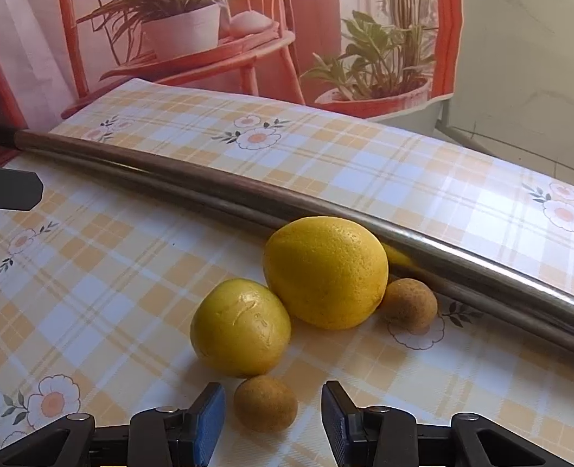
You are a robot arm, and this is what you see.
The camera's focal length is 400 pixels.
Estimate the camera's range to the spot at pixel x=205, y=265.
25.1 cm.

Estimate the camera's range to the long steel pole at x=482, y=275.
19.0 cm.

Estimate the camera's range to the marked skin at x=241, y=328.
16.9 cm.

